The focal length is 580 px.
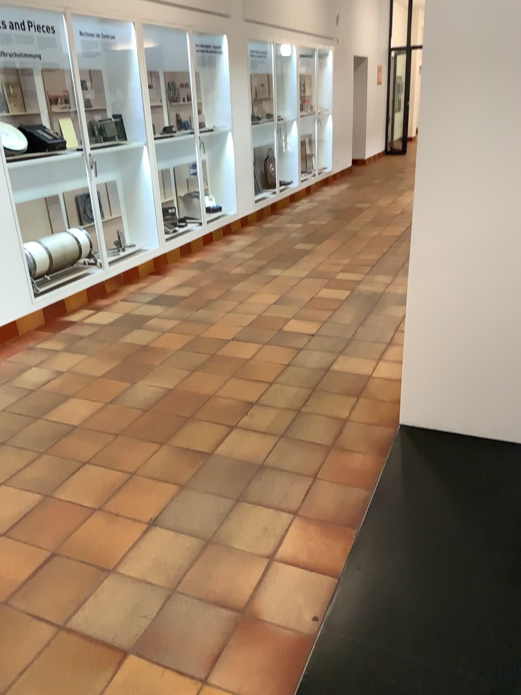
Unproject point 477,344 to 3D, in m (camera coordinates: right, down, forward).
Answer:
(0.94, 0.02, 2.49)

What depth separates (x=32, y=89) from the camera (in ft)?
14.3

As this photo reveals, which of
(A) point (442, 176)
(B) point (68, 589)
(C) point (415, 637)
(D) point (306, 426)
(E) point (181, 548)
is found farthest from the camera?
(D) point (306, 426)

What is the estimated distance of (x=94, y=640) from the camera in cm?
174

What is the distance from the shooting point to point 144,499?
2357 mm

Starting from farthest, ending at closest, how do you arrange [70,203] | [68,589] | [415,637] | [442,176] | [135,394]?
[70,203] → [135,394] → [442,176] → [68,589] → [415,637]

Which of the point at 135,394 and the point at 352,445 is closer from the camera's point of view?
the point at 352,445

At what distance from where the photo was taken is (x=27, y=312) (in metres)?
4.16

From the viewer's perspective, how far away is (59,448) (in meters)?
2.75

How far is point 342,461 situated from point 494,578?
81 cm

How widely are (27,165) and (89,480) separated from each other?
277 centimetres

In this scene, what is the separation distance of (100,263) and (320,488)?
3319 millimetres

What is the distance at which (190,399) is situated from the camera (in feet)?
10.3

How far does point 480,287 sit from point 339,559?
1.23m

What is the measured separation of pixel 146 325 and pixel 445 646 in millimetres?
3047

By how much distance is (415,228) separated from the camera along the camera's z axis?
243cm

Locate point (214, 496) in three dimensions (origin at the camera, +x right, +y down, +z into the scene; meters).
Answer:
(-0.18, 0.64, 2.36)

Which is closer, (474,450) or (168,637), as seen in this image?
(168,637)

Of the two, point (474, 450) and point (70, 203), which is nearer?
point (474, 450)

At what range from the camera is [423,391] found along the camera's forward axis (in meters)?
2.68

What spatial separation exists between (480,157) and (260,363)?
1768mm

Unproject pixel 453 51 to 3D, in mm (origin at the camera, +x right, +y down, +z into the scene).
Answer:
(719, -1069, 2141)

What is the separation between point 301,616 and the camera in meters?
1.79
